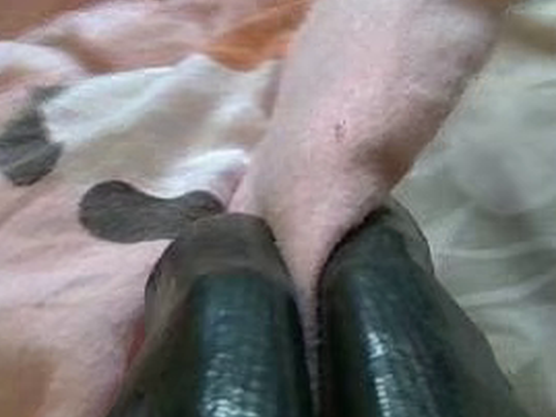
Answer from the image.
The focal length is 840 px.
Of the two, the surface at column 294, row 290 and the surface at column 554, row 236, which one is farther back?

the surface at column 554, row 236

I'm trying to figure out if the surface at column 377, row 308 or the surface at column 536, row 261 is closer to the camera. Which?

the surface at column 377, row 308

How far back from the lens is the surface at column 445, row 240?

0.19 metres

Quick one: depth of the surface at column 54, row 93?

0.18 metres

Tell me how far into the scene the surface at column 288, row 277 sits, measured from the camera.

0.07 metres

